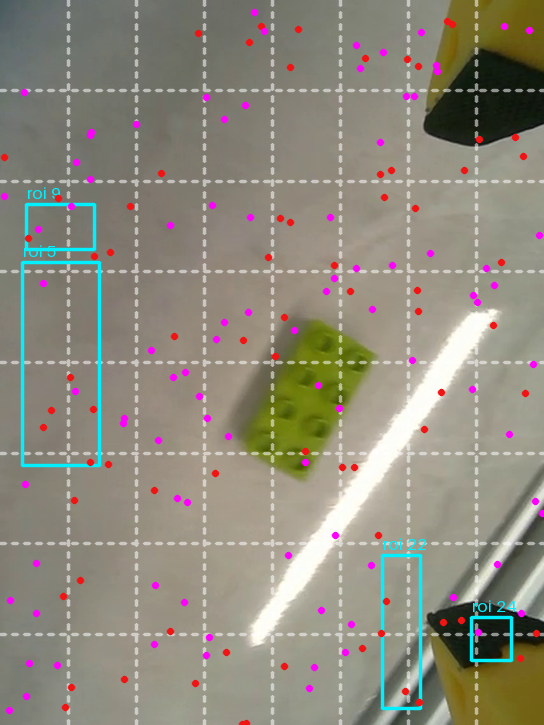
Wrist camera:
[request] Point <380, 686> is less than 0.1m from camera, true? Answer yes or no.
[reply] No
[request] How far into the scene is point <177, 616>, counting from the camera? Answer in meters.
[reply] 0.23
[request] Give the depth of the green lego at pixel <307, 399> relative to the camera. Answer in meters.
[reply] 0.21
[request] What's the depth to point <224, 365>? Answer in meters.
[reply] 0.23
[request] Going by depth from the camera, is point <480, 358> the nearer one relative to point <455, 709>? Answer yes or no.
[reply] No
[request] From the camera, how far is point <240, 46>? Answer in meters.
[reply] 0.22
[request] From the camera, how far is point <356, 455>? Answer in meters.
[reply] 0.23
